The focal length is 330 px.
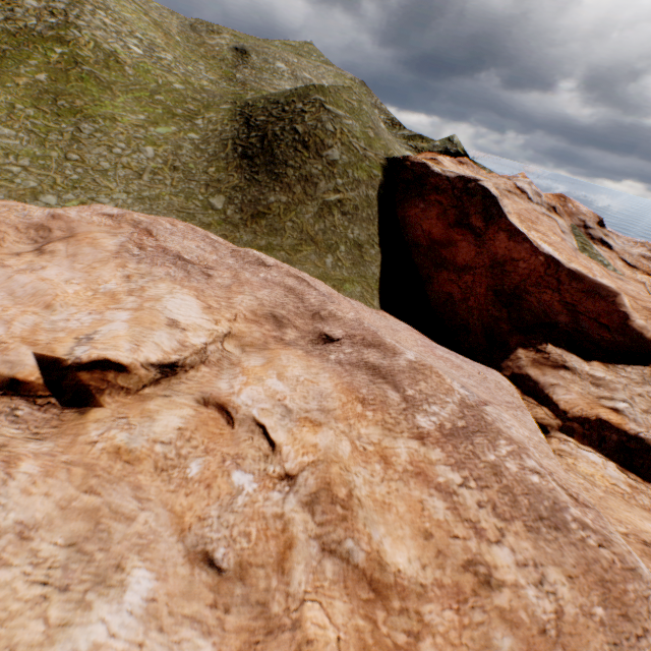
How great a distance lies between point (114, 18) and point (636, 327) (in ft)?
201

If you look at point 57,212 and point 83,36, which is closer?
point 57,212

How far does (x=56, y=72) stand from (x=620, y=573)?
158 ft

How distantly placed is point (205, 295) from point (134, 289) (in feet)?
10.7

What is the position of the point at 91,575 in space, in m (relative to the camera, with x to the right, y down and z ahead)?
(-5.89, 6.27, 8.17)

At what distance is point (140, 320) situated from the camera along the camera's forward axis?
558 inches

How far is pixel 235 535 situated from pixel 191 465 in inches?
110

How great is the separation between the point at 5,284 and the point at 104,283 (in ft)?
12.5

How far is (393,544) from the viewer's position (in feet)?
32.7

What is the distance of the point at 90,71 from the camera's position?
30.4 m

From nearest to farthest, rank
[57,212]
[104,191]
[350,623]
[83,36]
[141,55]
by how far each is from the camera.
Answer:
[350,623] < [57,212] < [104,191] < [83,36] < [141,55]

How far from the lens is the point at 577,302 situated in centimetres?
2280

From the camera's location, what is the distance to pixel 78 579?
26.3 ft

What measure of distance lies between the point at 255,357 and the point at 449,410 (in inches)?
348

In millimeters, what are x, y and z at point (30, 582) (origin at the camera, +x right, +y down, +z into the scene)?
(-7043, 6121, 7758)

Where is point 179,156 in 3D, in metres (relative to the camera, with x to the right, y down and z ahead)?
(-12.06, -13.99, 26.89)

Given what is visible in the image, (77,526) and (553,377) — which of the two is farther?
(553,377)

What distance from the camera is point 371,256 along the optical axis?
26.3 m

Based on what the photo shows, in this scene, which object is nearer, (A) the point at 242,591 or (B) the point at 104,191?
(A) the point at 242,591

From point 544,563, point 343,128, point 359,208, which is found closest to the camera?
point 544,563

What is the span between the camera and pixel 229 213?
2464 cm

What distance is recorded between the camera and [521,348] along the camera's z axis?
73.5 ft

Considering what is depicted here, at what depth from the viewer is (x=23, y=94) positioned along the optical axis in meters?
25.5
